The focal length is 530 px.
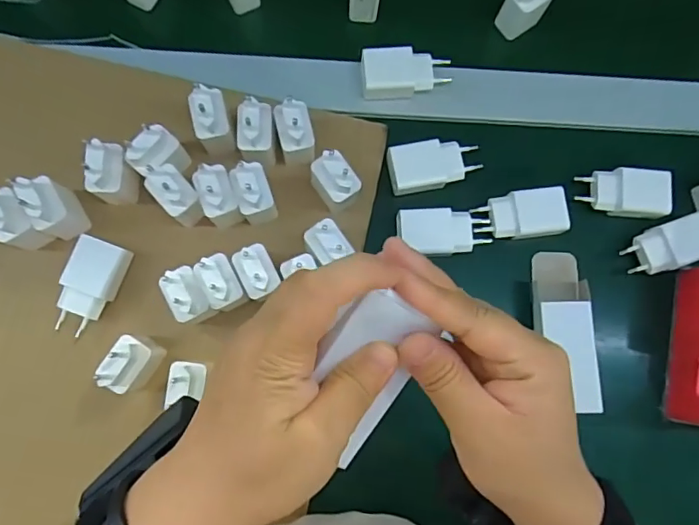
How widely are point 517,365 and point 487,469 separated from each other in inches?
1.84

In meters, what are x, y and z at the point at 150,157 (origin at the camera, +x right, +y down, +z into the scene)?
(-0.154, -0.081, 0.405)

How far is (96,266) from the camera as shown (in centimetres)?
41.9

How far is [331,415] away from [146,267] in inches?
11.80

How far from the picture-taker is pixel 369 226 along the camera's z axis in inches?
18.27

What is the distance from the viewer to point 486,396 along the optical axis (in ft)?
0.71

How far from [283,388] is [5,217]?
0.31 meters

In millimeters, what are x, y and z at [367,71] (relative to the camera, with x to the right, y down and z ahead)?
(16, -167, 460)

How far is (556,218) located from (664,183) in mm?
101

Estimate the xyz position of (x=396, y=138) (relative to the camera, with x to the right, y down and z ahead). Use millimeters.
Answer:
(42, -110, 469)

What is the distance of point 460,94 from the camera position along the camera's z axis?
0.48 meters

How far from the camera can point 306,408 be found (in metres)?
0.20

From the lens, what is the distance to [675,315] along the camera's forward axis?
0.46 metres

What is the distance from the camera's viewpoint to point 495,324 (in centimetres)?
21.3

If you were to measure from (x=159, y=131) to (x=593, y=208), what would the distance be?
374 millimetres

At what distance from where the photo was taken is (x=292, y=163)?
1.521 ft

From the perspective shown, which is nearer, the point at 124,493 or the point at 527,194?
the point at 124,493

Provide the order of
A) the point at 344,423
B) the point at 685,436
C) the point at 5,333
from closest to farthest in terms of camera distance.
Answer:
the point at 344,423
the point at 685,436
the point at 5,333

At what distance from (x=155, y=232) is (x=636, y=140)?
44.2 cm

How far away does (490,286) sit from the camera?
1.597 ft

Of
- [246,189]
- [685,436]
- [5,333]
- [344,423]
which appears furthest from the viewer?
[5,333]

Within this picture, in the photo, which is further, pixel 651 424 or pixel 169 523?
pixel 651 424
